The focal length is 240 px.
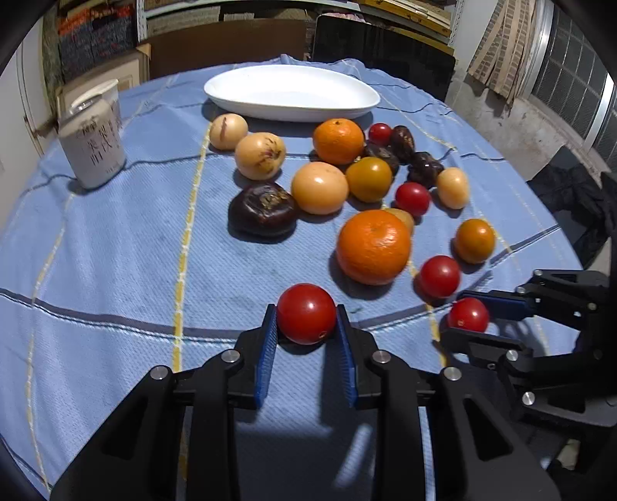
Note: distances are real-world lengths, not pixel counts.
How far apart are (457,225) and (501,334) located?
11.1 centimetres

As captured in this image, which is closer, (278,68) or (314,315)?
(314,315)

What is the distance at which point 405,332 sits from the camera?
13.0 cm

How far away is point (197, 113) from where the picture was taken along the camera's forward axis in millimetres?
262

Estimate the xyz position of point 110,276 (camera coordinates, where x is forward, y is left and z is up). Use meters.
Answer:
(0.124, 0.136, -0.015)

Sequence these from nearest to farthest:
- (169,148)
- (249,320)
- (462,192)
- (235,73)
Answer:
(249,320) < (462,192) < (169,148) < (235,73)

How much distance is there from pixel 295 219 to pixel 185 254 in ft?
0.254

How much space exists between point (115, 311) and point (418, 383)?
16.5 centimetres

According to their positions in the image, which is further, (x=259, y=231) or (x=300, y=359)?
(x=259, y=231)

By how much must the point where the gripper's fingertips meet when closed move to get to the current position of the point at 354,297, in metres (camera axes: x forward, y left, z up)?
(0.010, -0.030, 0.008)

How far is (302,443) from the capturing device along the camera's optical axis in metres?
0.090

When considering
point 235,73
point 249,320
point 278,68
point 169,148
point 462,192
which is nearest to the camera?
point 249,320

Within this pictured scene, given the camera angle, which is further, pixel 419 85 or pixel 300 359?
pixel 419 85

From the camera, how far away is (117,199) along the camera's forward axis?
0.532ft

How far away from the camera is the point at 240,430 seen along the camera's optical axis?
0.297 ft

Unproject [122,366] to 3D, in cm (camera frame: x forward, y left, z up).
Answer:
(9.5, 10.5, -6.5)

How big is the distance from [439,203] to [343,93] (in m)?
0.264

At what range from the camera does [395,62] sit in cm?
96.5

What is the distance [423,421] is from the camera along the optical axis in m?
0.097

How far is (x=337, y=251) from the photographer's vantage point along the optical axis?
135 mm

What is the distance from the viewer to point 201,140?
21.9 cm

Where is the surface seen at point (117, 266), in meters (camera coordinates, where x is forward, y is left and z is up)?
(0.128, 0.132, -0.009)

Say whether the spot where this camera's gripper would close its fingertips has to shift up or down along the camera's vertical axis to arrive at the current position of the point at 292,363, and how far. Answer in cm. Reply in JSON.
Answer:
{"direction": "down", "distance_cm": 2.3}

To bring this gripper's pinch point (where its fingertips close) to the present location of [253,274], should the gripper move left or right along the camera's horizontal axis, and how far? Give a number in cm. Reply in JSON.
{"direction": "left", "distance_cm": 3.1}

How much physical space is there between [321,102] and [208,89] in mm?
166

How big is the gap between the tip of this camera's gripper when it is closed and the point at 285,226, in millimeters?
57

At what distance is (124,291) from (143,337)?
3.6 cm
